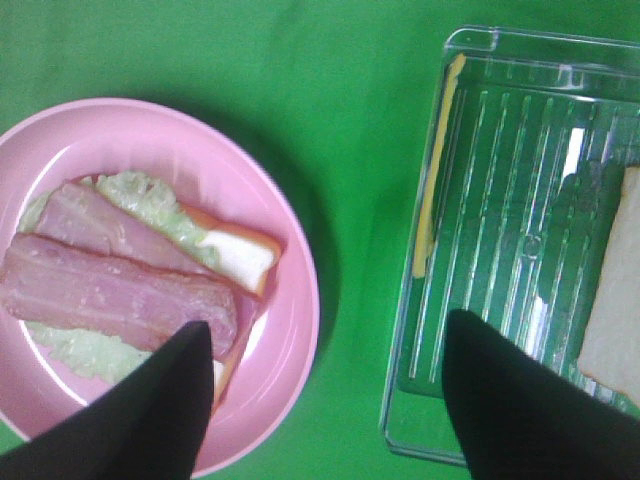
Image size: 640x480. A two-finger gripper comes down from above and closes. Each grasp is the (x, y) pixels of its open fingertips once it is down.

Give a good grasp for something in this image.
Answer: [[400, 129], [465, 152]]

